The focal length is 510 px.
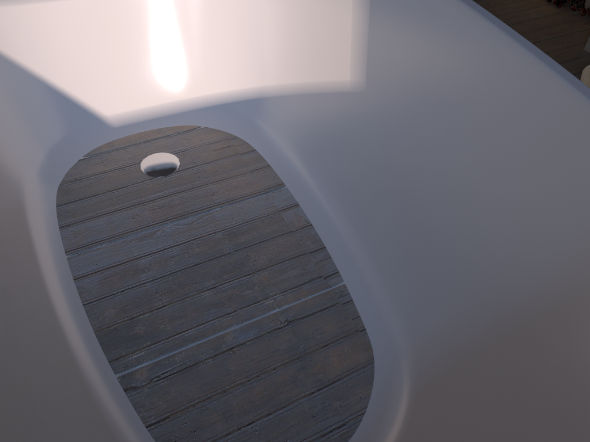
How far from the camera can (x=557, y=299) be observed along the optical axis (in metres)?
0.83

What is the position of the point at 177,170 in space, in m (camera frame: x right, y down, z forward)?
(-0.37, -0.16, 1.61)

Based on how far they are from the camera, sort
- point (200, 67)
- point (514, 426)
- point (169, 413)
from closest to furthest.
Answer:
point (514, 426) → point (169, 413) → point (200, 67)

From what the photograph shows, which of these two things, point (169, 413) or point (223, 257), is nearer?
point (169, 413)

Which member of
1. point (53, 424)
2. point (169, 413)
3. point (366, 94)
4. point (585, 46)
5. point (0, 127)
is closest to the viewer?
point (53, 424)

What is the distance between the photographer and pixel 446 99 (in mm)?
1074

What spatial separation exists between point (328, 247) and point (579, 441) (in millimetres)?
833

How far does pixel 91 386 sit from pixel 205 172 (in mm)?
742

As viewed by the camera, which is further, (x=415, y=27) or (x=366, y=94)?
(x=366, y=94)

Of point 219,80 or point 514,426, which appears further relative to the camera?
point 219,80

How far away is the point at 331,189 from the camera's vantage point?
4.84ft

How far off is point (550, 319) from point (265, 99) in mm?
1160

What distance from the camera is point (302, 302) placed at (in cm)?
129

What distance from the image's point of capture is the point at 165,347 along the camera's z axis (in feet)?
3.89

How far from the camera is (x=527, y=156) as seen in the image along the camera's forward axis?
0.90 metres

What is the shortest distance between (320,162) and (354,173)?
0.16 metres

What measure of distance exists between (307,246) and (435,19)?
0.66 meters

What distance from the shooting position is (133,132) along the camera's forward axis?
67.9 inches

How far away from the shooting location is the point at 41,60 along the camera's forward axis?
157 centimetres

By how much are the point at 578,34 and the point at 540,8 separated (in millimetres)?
277

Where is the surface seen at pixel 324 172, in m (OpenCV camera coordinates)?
(0.09, -0.14, 1.51)

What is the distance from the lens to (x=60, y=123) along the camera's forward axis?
162 centimetres

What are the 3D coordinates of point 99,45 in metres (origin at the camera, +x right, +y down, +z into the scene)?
(-0.63, -0.57, 1.66)
